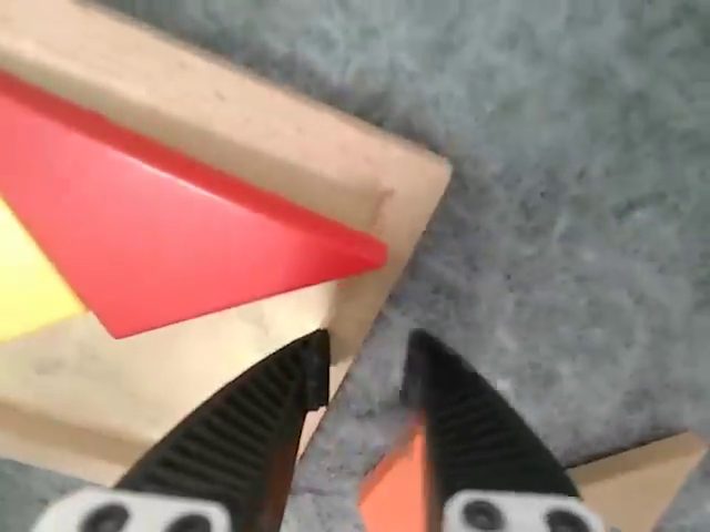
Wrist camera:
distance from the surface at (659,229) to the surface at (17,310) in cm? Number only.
14.5
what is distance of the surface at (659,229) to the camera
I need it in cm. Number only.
10.9
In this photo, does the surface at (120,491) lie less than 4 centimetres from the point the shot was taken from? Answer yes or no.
no
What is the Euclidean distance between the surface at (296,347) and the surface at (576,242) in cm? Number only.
6.7
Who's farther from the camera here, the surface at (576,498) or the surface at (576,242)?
surface at (576,242)
